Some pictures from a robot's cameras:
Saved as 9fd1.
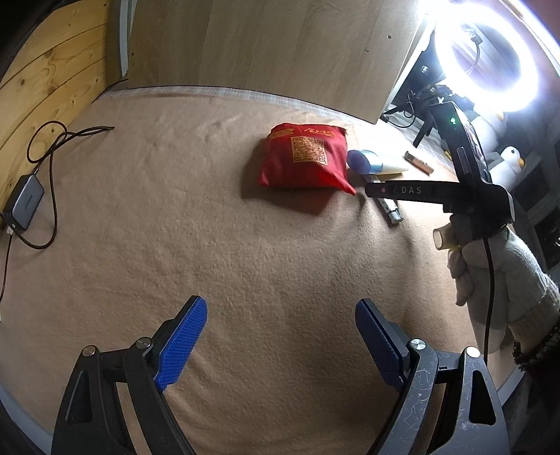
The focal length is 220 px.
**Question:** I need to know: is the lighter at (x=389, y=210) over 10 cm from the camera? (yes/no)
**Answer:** yes

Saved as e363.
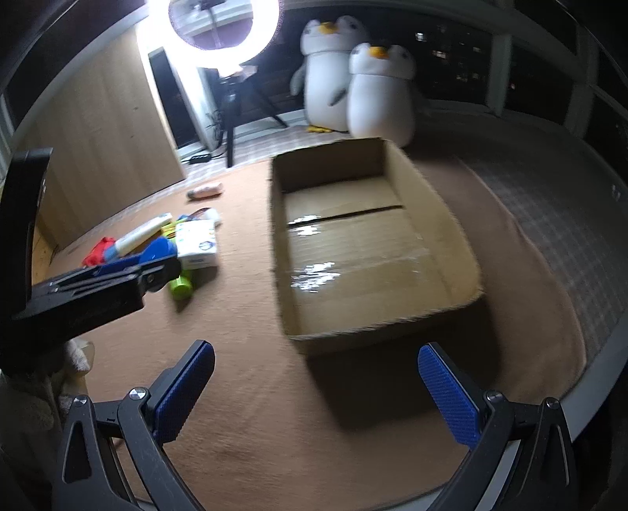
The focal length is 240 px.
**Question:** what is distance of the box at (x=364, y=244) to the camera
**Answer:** 27.5 cm

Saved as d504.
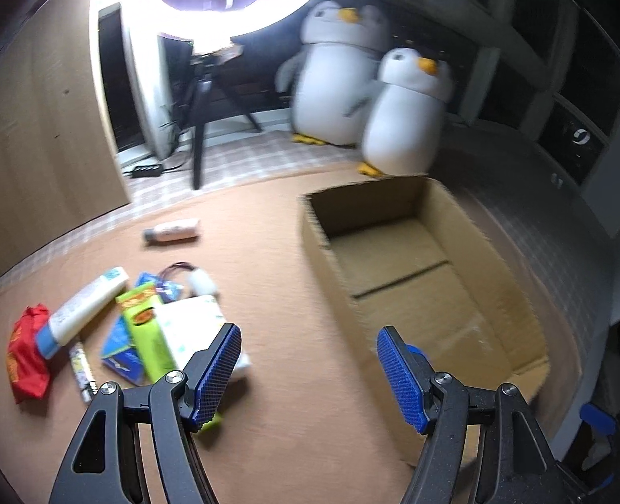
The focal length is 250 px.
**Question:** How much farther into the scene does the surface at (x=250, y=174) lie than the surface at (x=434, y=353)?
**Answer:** 14.8 cm

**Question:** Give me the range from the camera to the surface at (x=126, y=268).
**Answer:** 23.2 cm

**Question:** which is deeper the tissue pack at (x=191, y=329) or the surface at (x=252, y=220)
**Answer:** the surface at (x=252, y=220)

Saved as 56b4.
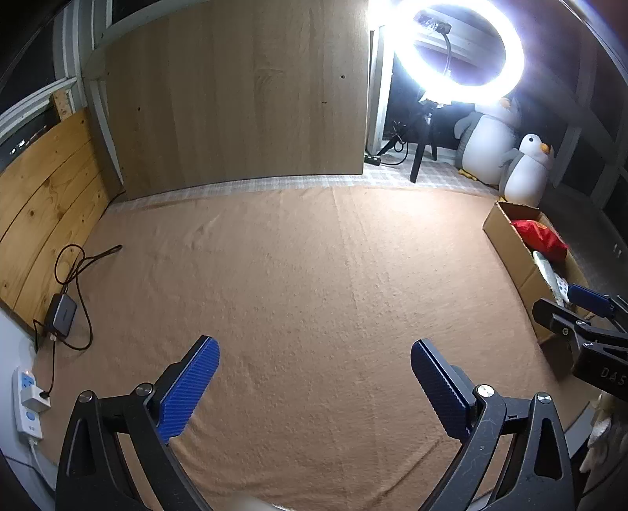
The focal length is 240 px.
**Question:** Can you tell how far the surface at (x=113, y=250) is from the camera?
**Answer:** 33.7 cm

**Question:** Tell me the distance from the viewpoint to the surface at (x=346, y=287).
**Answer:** 30.2 cm

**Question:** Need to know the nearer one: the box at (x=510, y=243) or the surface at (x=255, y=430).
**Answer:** the surface at (x=255, y=430)

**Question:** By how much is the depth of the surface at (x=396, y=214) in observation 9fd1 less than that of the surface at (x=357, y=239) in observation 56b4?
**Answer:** 10.8 cm

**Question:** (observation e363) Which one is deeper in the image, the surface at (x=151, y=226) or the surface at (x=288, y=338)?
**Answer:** the surface at (x=151, y=226)

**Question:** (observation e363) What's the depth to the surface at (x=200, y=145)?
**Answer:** 52.0 cm

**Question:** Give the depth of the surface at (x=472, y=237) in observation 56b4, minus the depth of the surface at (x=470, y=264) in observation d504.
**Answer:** 13.2 cm

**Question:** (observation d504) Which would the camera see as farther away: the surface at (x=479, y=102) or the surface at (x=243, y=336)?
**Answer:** the surface at (x=479, y=102)

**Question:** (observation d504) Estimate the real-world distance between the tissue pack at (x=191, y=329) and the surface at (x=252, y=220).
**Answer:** 15.5 cm

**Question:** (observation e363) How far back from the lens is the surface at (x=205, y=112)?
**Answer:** 43.5 cm

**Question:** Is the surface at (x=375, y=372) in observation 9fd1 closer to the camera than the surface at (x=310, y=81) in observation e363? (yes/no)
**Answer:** yes

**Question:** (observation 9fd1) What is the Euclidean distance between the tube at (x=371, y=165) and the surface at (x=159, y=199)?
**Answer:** 24.3 cm

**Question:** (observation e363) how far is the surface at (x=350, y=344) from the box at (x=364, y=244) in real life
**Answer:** 13.1 cm

